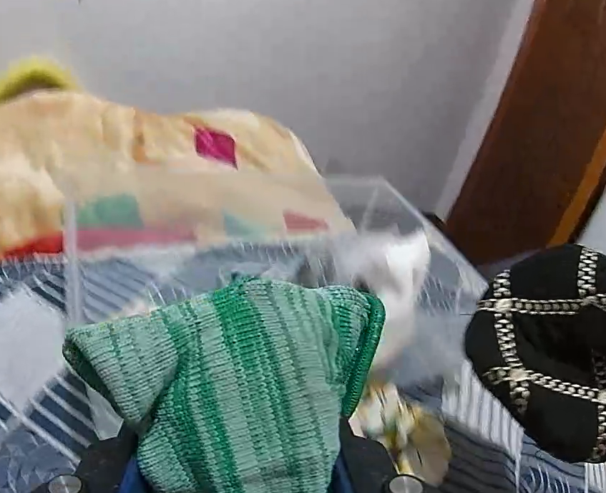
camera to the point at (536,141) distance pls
around 78.2 inches

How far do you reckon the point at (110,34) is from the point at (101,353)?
around 58.2 inches

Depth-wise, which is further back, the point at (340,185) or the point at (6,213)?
the point at (6,213)

